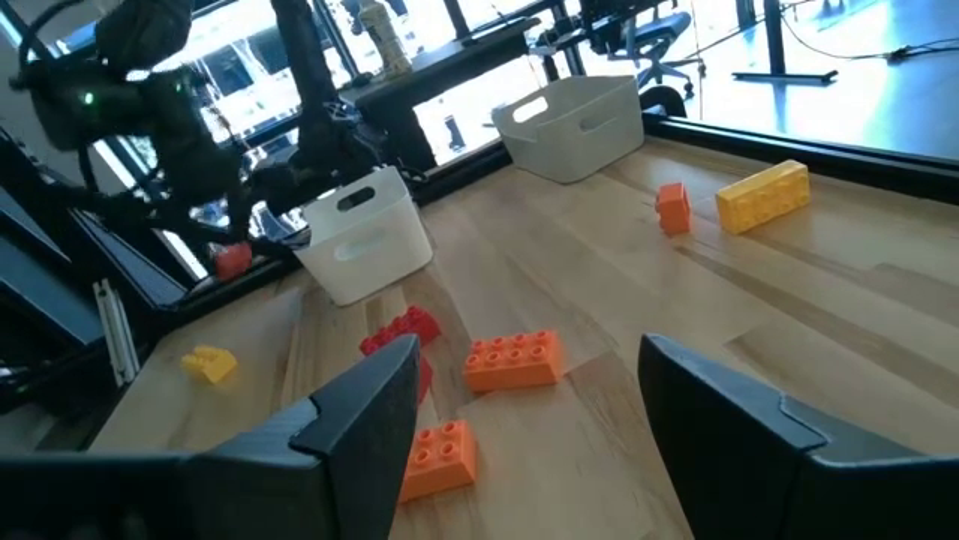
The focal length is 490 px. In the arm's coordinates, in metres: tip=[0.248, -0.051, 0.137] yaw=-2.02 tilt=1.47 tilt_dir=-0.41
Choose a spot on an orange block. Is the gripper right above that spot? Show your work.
Orange block: at (441, 465)
Where the gripper would land: below the picture
Error right in the picture ≈ -0.091 m
Error up in the picture ≈ 0.103 m
Picture right, in the arm's axes = (cos(yaw), sin(yaw)) = (cos(-2.02), sin(-2.02)) = (-0.434, -0.901)
Picture up, in the arm's axes = (-sin(yaw), cos(yaw)) = (0.901, -0.434)
Move = error right * picture right + error up * picture up = -0.091 * (-0.434, -0.901) + 0.103 * (0.901, -0.434) = (0.132, 0.037) m
Target = tip + move = (0.248, -0.051) + (0.132, 0.037) = (0.380, -0.014) m
Distance to move = sqrt(0.132^2 + 0.037^2) = 0.137 m
Lined up (within 0.02 m)? 0.137 >= 0.02, so no
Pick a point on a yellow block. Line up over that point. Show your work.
Yellow block: at (770, 194)
Where the gripper would land: below the picture
Error right in the picture ≈ 0.171 m
Error up in the picture ≈ 0.263 m
Picture right, in the arm's axes = (cos(yaw), sin(yaw)) = (cos(-2.02), sin(-2.02)) = (-0.434, -0.901)
Picture up, in the arm's axes = (-sin(yaw), cos(yaw)) = (0.901, -0.434)
Move = error right * picture right + error up * picture up = 0.171 * (-0.434, -0.901) + 0.263 * (0.901, -0.434) = (0.163, -0.268) m
Target = tip + move = (0.248, -0.051) + (0.163, -0.268) = (0.411, -0.319) m
Distance to move = sqrt(0.163^2 + (-0.268)^2) = 0.314 m
Lined up before the move (within 0.02 m)? 0.314 >= 0.02, so no
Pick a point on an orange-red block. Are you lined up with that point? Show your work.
Orange-red block: at (670, 200)
Where the gripper would land: below the picture
Error right in the picture ≈ 0.107 m
Error up in the picture ≈ 0.297 m
Picture right, in the arm's axes = (cos(yaw), sin(yaw)) = (cos(-2.02), sin(-2.02)) = (-0.434, -0.901)
Picture up, in the arm's axes = (-sin(yaw), cos(yaw)) = (0.901, -0.434)
Move = error right * picture right + error up * picture up = 0.107 * (-0.434, -0.901) + 0.297 * (0.901, -0.434) = (0.221, -0.225) m
Target = tip + move = (0.248, -0.051) + (0.221, -0.225) = (0.469, -0.276) m
Distance to move = sqrt(0.221^2 + (-0.225)^2) = 0.315 m
Lined up (within 0.02 m)? 0.315 >= 0.02, so no
